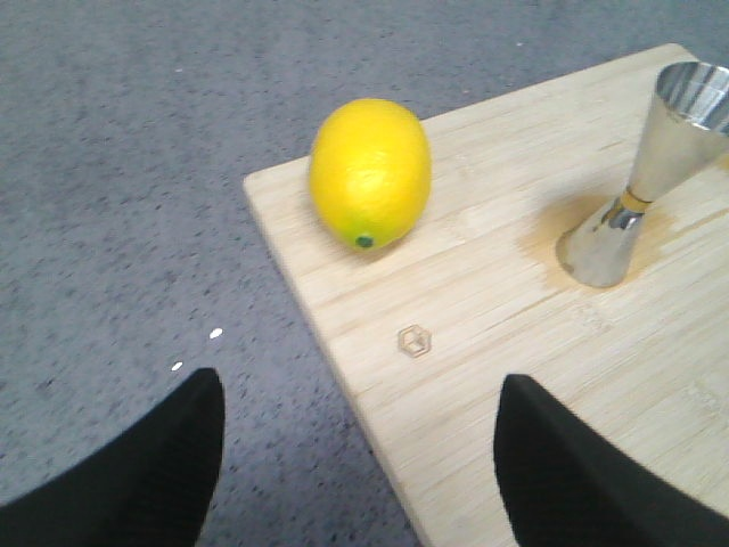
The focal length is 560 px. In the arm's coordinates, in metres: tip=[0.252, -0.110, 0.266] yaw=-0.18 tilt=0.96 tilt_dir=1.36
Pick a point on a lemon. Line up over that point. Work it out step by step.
Lemon: at (370, 153)
Where the gripper would land: (334, 529)
Offset right in the image ≈ 0.007 m
Offset up in the image ≈ 0.150 m
Image right, in the arm's axes = (cos(yaw), sin(yaw)) = (cos(-0.18), sin(-0.18)) = (0.984, -0.179)
Image up, in the arm's axes = (-sin(yaw), cos(yaw)) = (0.179, 0.984)
Move = offset right × image right + offset up × image up = 0.007 × (0.984, -0.179) + 0.150 × (0.179, 0.984) = (0.034, 0.146) m
New position = tip + move = (0.252, -0.110) + (0.034, 0.146) = (0.286, 0.036) m
Distance to move = √(0.034² + 0.146²) = 0.150 m
Lined up to begin with (within 0.02 m)? 0.150 ≥ 0.02, so no
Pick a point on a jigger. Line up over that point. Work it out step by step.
Jigger: at (685, 137)
Where the gripper would land: (334, 529)
Offset right in the image ≈ 0.132 m
Offset up in the image ≈ 0.131 m
Image right, in the arm's axes = (cos(yaw), sin(yaw)) = (cos(-0.18), sin(-0.18)) = (0.984, -0.179)
Image up, in the arm's axes = (-sin(yaw), cos(yaw)) = (0.179, 0.984)
Move = offset right × image right + offset up × image up = 0.132 × (0.984, -0.179) + 0.131 × (0.179, 0.984) = (0.153, 0.105) m
New position = tip + move = (0.252, -0.110) + (0.153, 0.105) = (0.405, -0.005) m
Distance to move = √(0.153² + 0.105²) = 0.186 m
Lined up to begin with (within 0.02 m)? 0.186 ≥ 0.02, so no
